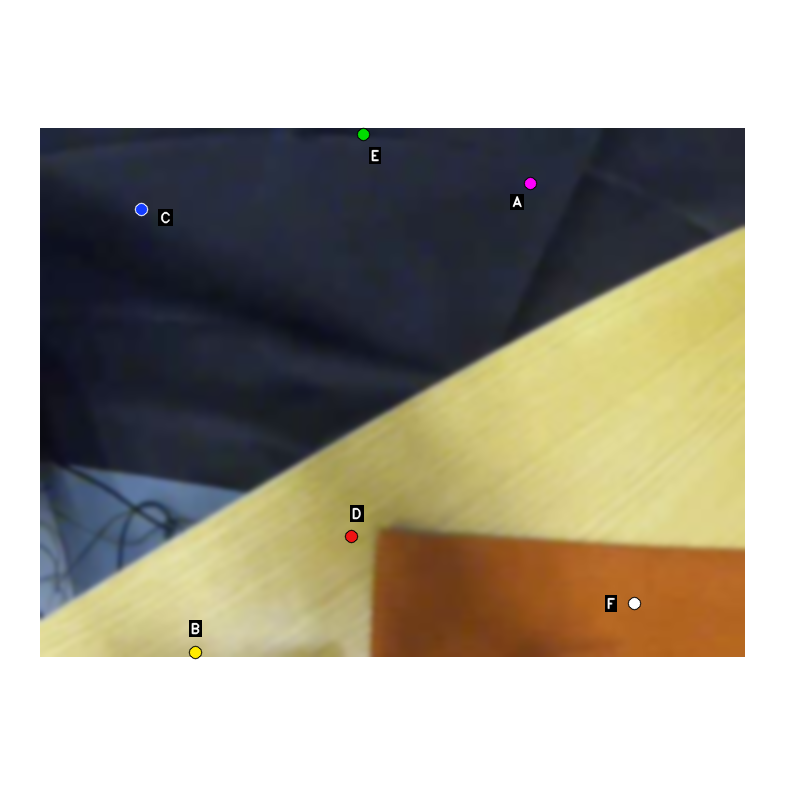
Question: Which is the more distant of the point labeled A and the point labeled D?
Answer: point labeled A

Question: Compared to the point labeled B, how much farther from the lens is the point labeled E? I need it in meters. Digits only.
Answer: 0.346

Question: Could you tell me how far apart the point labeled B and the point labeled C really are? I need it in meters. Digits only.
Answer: 0.586

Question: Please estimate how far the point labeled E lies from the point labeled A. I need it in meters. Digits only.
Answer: 0.188

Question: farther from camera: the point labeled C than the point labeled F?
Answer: Yes

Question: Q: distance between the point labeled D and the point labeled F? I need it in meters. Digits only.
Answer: 0.111

